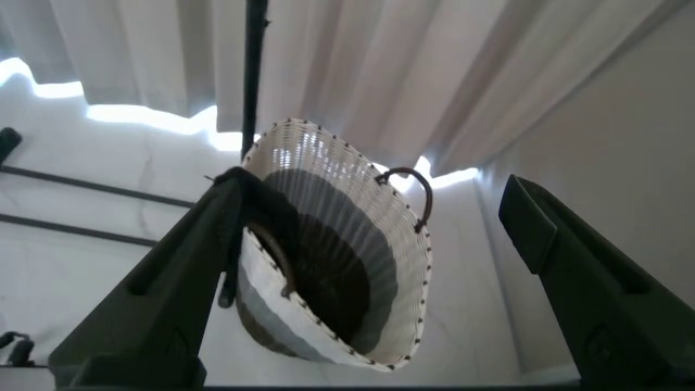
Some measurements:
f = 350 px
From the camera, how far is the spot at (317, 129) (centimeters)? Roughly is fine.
approx. 77 centimeters

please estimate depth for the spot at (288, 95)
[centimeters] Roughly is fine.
approx. 108 centimeters

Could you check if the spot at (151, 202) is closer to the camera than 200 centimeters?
yes

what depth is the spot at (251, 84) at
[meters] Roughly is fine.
approx. 0.57 meters

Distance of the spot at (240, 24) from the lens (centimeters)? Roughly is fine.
approx. 92 centimeters

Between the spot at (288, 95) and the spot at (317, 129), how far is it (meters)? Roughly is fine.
approx. 0.37 meters

